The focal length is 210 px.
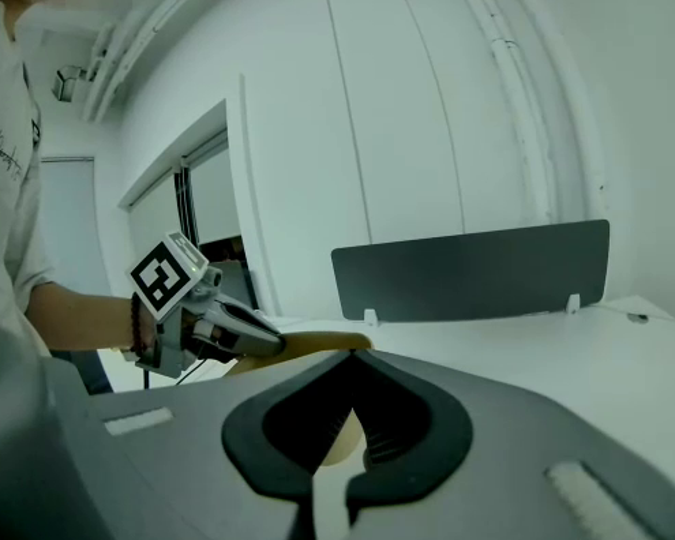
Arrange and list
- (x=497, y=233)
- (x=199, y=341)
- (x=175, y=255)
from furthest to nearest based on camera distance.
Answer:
1. (x=497, y=233)
2. (x=199, y=341)
3. (x=175, y=255)

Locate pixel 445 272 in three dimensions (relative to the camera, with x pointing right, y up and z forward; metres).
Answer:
(0.276, -0.009, 0.490)

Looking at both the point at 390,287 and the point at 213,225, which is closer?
the point at 390,287

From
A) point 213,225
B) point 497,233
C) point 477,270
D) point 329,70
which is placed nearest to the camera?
point 497,233

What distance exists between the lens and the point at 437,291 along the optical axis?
0.516 metres

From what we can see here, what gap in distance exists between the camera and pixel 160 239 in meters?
0.171

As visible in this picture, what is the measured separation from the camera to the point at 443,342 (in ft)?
1.508

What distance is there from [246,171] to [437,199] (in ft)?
2.438

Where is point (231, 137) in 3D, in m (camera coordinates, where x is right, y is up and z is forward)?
(-0.485, 0.579, 0.759)

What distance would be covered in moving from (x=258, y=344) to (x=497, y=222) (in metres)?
0.670

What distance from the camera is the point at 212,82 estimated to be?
747 millimetres

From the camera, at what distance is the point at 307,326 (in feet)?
2.293

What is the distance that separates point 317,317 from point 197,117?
1206 mm

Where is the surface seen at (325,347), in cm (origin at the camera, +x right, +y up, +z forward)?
(-1.4, -8.8, 22.9)

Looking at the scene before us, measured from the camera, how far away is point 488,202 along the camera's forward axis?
500mm

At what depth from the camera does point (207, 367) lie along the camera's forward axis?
533mm

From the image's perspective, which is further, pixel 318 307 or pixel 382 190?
pixel 318 307

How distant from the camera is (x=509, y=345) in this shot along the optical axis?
37.0cm

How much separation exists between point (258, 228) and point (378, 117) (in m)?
0.617

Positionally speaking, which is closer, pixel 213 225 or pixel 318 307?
pixel 318 307

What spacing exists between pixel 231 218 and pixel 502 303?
4.342ft

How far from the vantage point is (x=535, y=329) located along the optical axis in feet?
1.239

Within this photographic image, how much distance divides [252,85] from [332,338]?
1.063 meters
